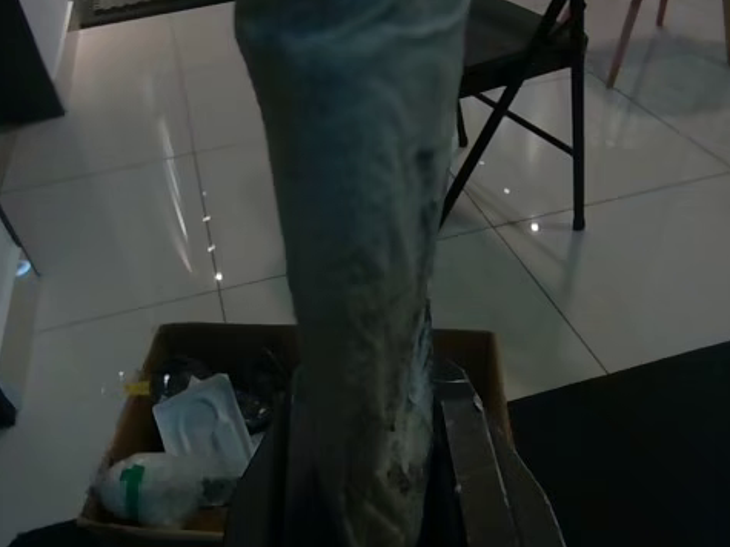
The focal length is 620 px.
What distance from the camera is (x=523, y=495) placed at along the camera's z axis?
2.70 inches

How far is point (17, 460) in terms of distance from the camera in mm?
797

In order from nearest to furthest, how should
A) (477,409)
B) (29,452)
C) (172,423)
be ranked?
(477,409) → (172,423) → (29,452)

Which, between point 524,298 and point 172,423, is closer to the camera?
point 172,423

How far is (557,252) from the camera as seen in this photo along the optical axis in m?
1.043

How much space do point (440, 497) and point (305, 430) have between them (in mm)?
18

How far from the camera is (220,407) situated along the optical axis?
615 mm

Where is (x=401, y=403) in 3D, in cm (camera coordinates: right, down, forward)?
(0.3, 1.3, 6.1)

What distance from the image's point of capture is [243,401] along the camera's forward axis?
0.670 meters

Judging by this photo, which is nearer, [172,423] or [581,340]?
[172,423]

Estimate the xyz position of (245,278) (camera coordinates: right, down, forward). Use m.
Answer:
(-0.205, 0.011, 1.030)

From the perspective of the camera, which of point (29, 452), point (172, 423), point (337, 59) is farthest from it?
point (29, 452)

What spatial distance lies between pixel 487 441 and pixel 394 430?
1.8 cm

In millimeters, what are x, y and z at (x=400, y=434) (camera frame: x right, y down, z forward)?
(3, 16, 62)

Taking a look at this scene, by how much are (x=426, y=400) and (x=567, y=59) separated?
92.6 centimetres

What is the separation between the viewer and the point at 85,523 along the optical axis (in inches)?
19.28

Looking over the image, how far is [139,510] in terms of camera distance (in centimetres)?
50.7

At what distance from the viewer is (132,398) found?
2.056 feet

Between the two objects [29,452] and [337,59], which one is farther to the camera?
[29,452]

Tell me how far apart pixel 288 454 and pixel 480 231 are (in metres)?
1.047

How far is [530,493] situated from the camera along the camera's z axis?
0.229 feet

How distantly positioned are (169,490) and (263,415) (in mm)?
156
